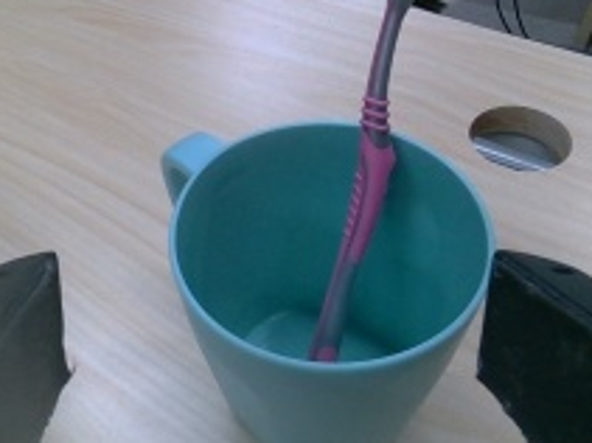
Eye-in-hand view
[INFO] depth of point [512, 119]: 35.8 centimetres
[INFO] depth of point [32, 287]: 8.1 centimetres
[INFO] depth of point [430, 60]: 38.3 centimetres
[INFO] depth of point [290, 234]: 22.6 centimetres
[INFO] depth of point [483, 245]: 17.1 centimetres
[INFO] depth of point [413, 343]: 23.4 centimetres
